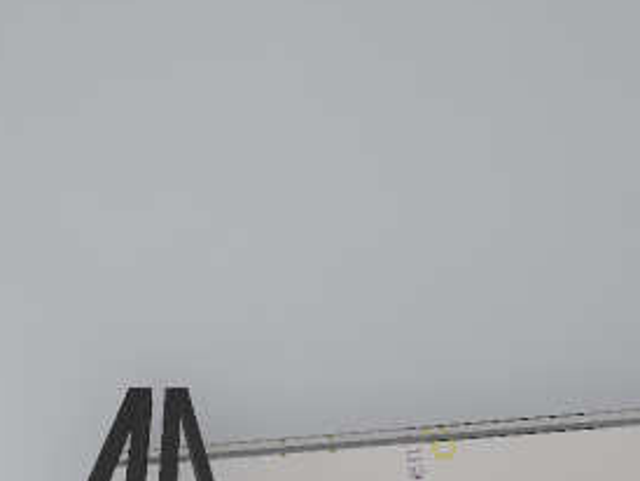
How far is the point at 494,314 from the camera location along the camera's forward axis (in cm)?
15.5

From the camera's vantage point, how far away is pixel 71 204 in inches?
5.75

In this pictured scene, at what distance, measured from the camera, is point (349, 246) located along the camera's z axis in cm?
15.1

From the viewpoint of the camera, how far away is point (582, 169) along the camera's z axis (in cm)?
15.4

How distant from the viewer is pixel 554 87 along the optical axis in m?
0.152

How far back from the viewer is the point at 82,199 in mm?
146
